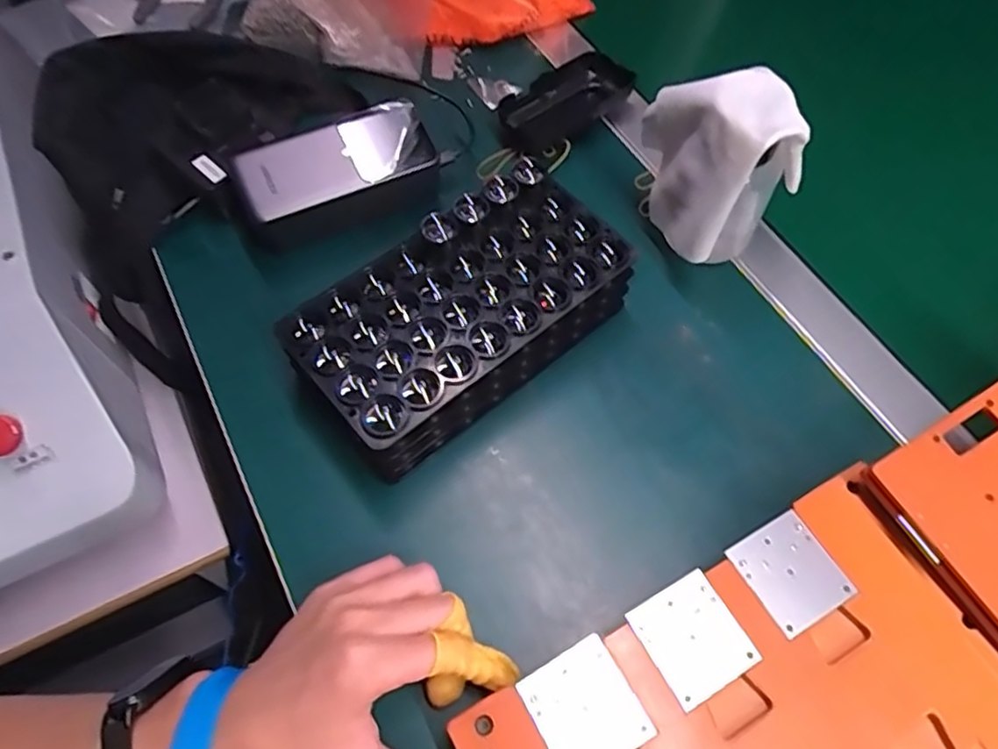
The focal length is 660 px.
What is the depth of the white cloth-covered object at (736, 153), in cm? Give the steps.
Edge pixels: (726, 72), (725, 262)
Physical size ≈ 12.2 cm
Apparent size = √((726 - 725)² + (262 - 72)²) = 190 px
Distance from the camera = focal length · physical size / apparent size = 660 · 12.2 / 190 = 42.4 cm
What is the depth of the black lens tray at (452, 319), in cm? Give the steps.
Edge pixels: (331, 405), (589, 211)
Physical size ≈ 19.4 cm
Apparent size = √((589 - 331)² + (405 - 211)²) = 323 px
Distance from the camera = focal length · physical size / apparent size = 660 · 19.4 / 323 = 39.6 cm
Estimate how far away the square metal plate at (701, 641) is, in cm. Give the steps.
Edge pixels: (662, 589), (725, 686)
Physical size ≈ 5.4 cm
Apparent size = √((725 - 662)² + (686 - 589)²) = 116 px
Distance from the camera = focal length · physical size / apparent size = 660 · 5.4 / 116 = 30.7 cm
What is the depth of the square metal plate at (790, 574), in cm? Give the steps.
Edge pixels: (757, 529), (822, 618)
Physical size ≈ 5.4 cm
Apparent size = √((822 - 757)² + (618 - 529)²) = 110 px
Distance from the camera = focal length · physical size / apparent size = 660 · 5.4 / 110 = 32.4 cm
